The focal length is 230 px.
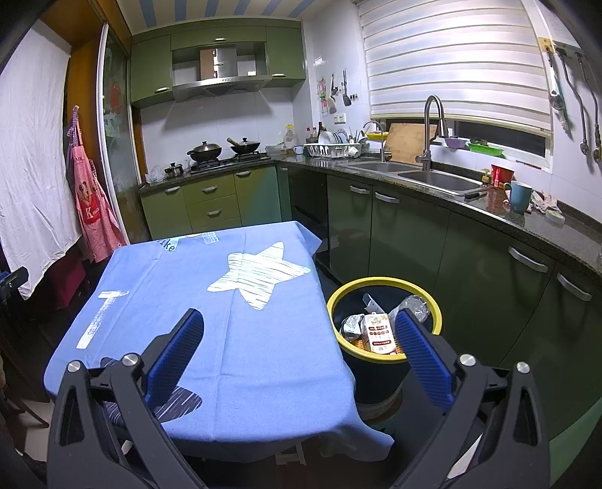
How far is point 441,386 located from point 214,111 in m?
2.718

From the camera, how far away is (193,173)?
6.114ft

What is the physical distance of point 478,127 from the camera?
887mm

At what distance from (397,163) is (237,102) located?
1877 mm

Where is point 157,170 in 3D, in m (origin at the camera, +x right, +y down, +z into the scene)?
(-1.392, -0.766, 1.884)

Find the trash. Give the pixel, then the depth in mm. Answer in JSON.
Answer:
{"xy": [380, 333], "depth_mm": 402}

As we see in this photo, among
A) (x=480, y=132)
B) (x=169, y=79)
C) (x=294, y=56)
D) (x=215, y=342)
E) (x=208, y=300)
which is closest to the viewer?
(x=215, y=342)

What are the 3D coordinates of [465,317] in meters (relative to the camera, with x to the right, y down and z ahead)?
(0.647, 0.268, 0.705)

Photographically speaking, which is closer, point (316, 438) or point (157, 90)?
point (316, 438)

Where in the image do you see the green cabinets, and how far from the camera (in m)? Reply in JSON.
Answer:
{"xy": [406, 241], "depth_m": 0.925}

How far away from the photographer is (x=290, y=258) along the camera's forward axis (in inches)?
21.28

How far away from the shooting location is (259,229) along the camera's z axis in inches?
26.78

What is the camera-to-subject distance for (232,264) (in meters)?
0.539

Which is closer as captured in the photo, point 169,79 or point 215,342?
point 215,342

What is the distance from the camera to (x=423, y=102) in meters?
1.115

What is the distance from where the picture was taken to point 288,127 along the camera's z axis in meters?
2.473

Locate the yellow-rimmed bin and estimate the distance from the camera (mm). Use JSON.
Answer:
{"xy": [384, 284], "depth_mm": 512}

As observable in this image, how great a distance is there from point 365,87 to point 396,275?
1541 millimetres

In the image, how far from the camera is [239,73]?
6.637ft

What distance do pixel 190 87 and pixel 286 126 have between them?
1245 millimetres
